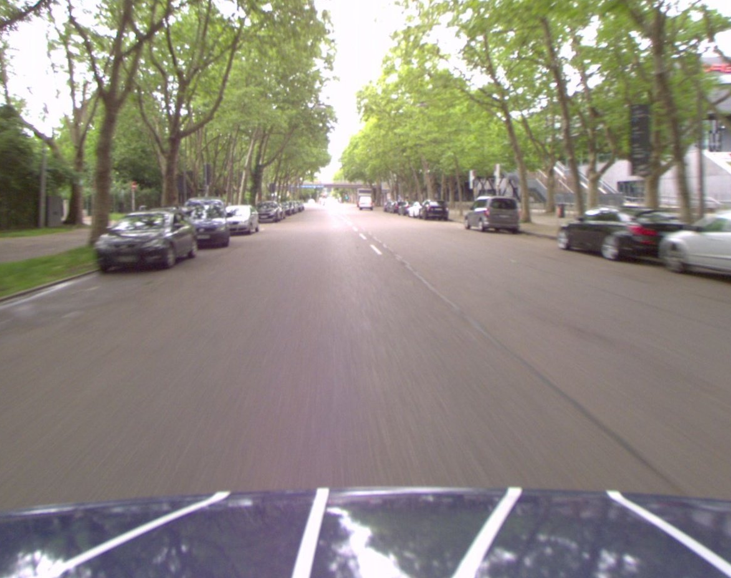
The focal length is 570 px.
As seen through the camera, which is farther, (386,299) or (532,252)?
(532,252)

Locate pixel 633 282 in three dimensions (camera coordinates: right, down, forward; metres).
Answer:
(4.98, -0.18, 11.21)

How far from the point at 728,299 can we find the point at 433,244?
1027 centimetres

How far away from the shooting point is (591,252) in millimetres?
18092

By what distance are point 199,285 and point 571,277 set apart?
7.50m

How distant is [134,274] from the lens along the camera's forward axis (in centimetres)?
1334

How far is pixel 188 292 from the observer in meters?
10.6

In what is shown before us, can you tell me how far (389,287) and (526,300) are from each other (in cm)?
237

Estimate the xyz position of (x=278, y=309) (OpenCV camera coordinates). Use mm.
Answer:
(-1386, 293, 8783)

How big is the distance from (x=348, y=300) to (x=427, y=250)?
775 centimetres

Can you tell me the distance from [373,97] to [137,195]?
27.2m

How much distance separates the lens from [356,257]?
15.1 m

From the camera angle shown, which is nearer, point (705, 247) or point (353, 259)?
point (705, 247)

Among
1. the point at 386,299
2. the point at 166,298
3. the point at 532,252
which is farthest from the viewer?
the point at 532,252

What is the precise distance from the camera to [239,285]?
36.6 feet

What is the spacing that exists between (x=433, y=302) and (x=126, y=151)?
4716cm

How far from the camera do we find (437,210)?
42.4 metres

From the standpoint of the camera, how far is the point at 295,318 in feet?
26.7

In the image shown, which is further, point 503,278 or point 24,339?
point 503,278

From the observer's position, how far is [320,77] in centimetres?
4205

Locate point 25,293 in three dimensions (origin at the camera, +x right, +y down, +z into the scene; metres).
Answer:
(-6.34, 0.08, 10.20)

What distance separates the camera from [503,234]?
84.0 feet

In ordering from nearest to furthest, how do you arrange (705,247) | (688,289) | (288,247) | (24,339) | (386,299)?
1. (24,339)
2. (386,299)
3. (688,289)
4. (705,247)
5. (288,247)
